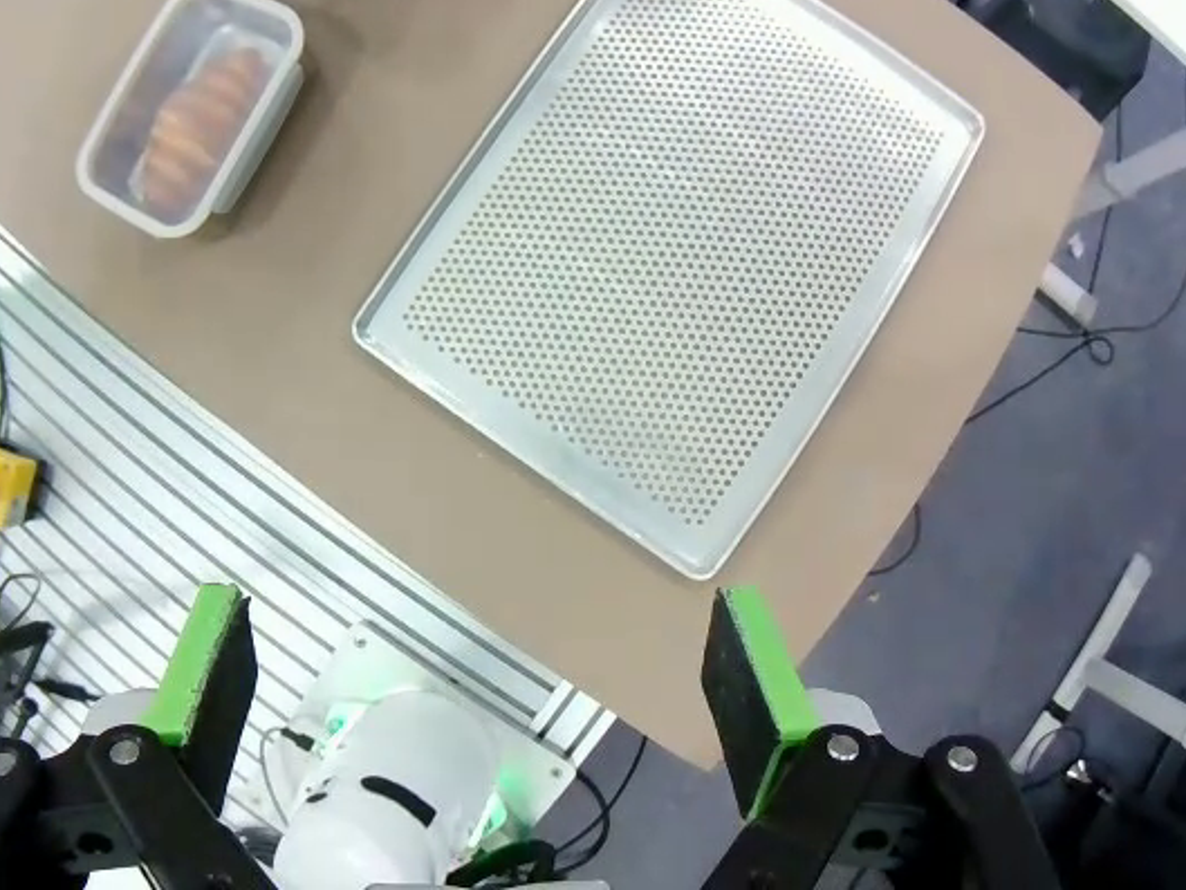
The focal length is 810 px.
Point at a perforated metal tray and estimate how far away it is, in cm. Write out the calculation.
Pixel: (664, 256)
Edges: (500, 112), (856, 359)
Size in pixels = √((856 − 500)² + (359 − 112)²) = 433 px
Actual size ≈ 30.9 cm
Distance = focal length × actual size ÷ size in pixels = 810 × 30.9 ÷ 433 = 57.8 cm
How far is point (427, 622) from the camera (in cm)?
70.6
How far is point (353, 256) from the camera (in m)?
0.587
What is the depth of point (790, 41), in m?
0.547
